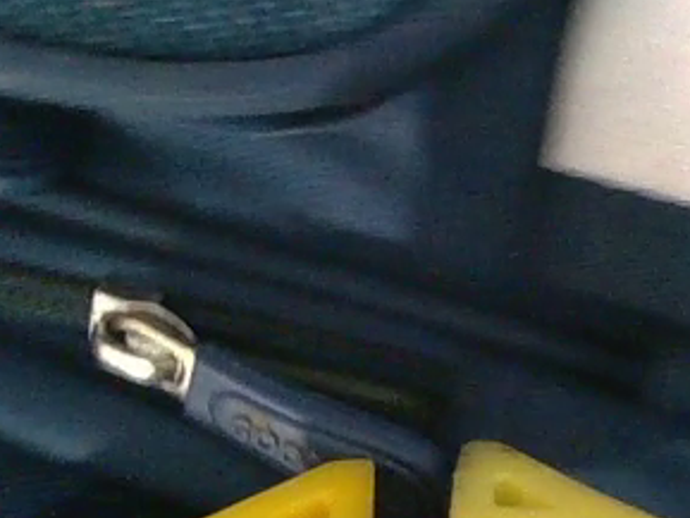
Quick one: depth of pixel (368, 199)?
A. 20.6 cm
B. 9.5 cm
B
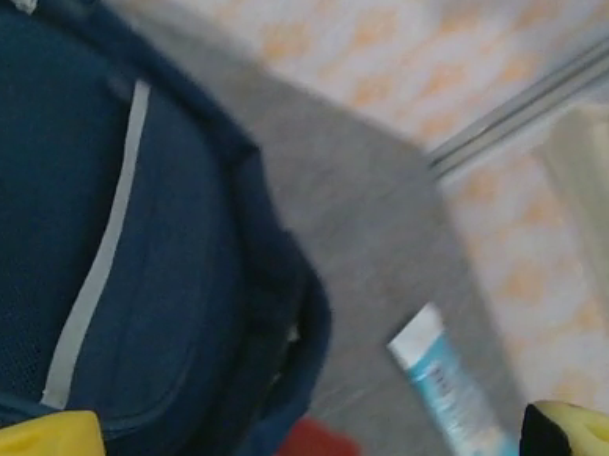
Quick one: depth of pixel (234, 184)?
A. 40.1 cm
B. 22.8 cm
A
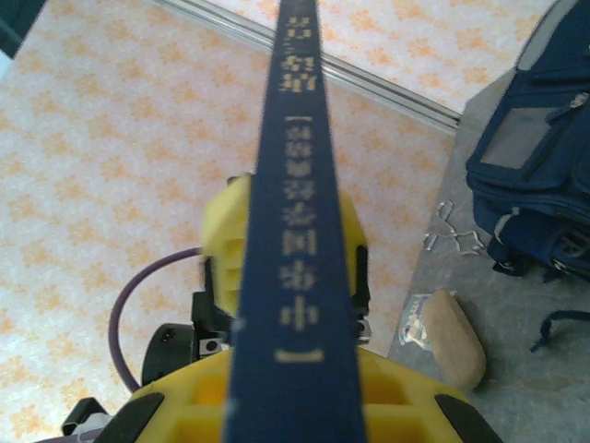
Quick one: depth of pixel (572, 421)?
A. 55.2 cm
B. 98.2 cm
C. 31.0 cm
C
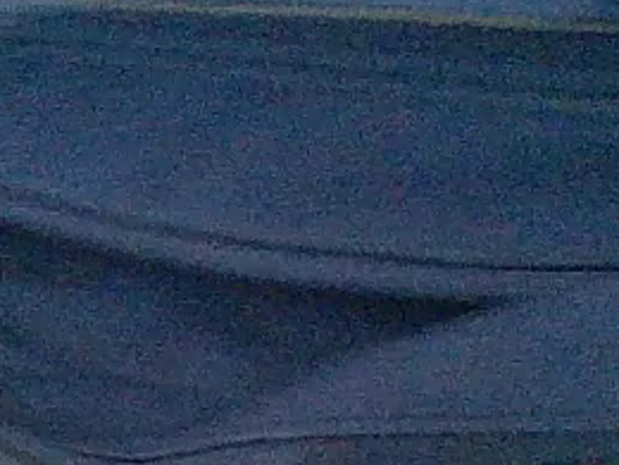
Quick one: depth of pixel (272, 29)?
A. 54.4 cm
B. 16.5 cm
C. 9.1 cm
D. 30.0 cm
B
